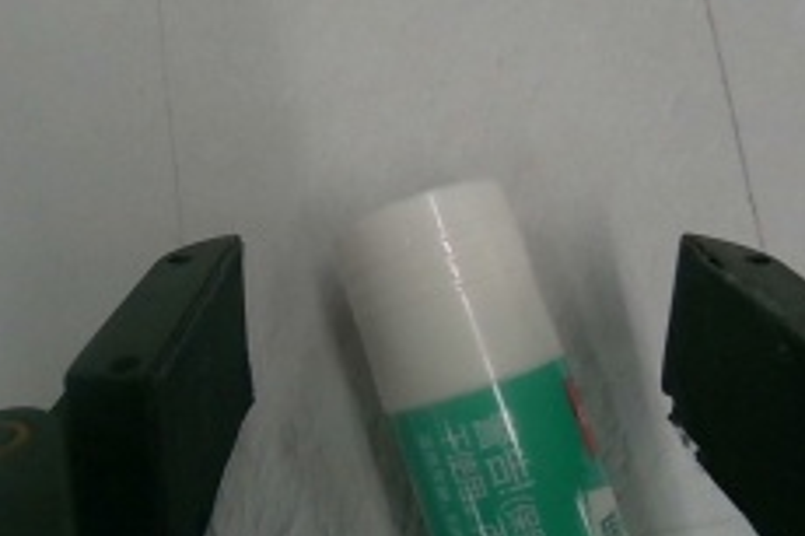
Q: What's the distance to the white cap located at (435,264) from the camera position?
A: Relative to the camera, the white cap located at (435,264) sits at a depth of 3.8 inches.
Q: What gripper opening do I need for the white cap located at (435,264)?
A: The real width of the white cap located at (435,264) is roughly 0.9 inches.
